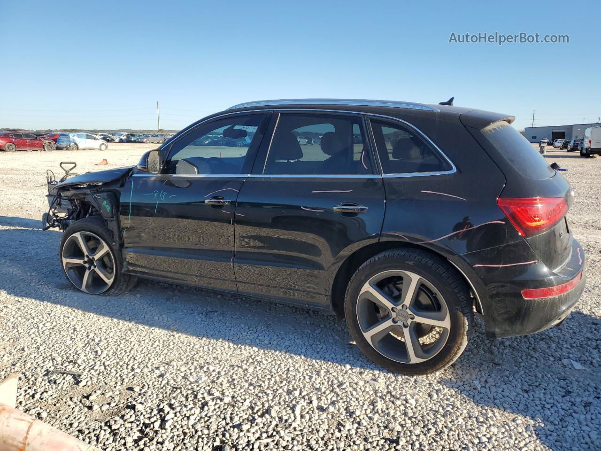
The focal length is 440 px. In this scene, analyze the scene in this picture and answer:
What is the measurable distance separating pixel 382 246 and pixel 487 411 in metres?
1.22

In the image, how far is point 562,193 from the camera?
112 inches

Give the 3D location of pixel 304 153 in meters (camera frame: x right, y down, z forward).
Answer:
(0.04, -0.58, 3.52)

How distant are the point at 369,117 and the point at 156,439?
2.52m

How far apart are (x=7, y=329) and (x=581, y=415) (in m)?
4.29

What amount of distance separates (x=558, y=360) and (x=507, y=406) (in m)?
0.82

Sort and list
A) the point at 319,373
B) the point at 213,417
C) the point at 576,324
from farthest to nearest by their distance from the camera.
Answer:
the point at 576,324 → the point at 319,373 → the point at 213,417

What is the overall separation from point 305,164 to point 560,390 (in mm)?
2361

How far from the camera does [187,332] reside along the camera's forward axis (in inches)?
145

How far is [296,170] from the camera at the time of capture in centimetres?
346

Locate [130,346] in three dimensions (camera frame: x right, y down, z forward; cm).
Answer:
(-133, 94, 342)

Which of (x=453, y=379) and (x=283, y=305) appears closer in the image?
(x=453, y=379)

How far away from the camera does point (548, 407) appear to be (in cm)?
271

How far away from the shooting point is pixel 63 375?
299 centimetres

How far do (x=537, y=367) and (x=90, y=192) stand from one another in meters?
4.25

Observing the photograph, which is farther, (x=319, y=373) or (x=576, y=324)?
(x=576, y=324)

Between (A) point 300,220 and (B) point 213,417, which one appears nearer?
(B) point 213,417

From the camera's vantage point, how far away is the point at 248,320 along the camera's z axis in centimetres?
393

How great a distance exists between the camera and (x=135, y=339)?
11.6ft

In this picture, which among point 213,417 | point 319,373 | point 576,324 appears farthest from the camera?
point 576,324

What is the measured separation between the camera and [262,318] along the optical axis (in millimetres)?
3986

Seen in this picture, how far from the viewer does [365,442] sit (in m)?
2.40

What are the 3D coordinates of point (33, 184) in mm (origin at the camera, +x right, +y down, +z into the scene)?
(-8369, -1273, 13758)
